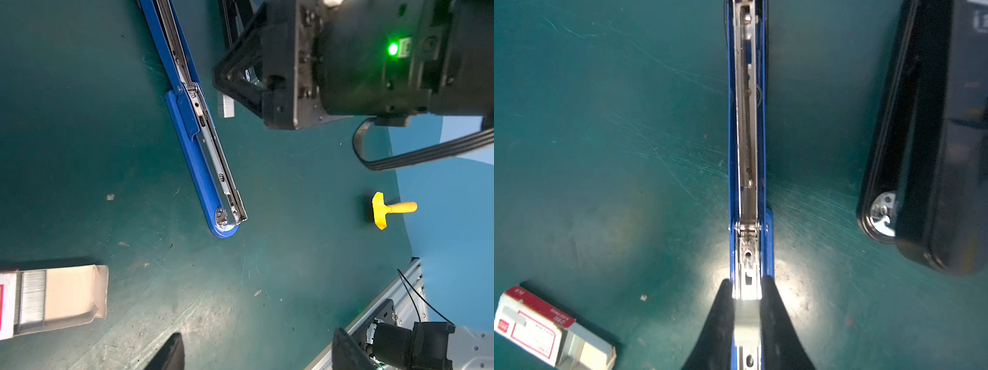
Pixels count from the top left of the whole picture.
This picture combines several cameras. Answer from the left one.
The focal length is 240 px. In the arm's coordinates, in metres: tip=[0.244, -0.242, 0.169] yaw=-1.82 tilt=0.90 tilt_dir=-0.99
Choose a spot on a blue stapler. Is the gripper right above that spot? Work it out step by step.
Blue stapler: pixel (201, 135)
Where the gripper would land: (138, 281)
Offset right in the picture ≈ 0.041 m
Offset up in the picture ≈ 0.126 m
Picture right, in the arm's axes = (cos(yaw), sin(yaw)) = (cos(-1.82), sin(-1.82)) = (-0.247, -0.969)
Picture up, in the arm's axes = (-sin(yaw), cos(yaw)) = (0.969, -0.247)
Move = offset right × picture right + offset up × picture up = 0.041 × (-0.247, -0.969) + 0.126 × (0.969, -0.247) = (0.112, -0.071) m
New position = tip + move = (0.244, -0.242) + (0.112, -0.071) = (0.356, -0.313) m
Distance to move = √(0.112² + (-0.071)²) = 0.133 m
Lined up (within 0.02 m)? 0.133 ≥ 0.02, so no
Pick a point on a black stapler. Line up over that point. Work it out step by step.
Black stapler: pixel (234, 1)
Where the gripper would land: (138, 281)
Offset right in the picture ≈ 0.074 m
Offset up in the picture ≈ 0.284 m
Picture right, in the arm's axes = (cos(yaw), sin(yaw)) = (cos(-1.82), sin(-1.82)) = (-0.247, -0.969)
Picture up, in the arm's axes = (-sin(yaw), cos(yaw)) = (0.969, -0.247)
Move = offset right × picture right + offset up × picture up = 0.074 × (-0.247, -0.969) + 0.284 × (0.969, -0.247) = (0.257, -0.142) m
New position = tip + move = (0.244, -0.242) + (0.257, -0.142) = (0.501, -0.384) m
Distance to move = √(0.257² + (-0.142)²) = 0.294 m
Lined up already (within 0.02 m)? 0.294 ≥ 0.02, so no
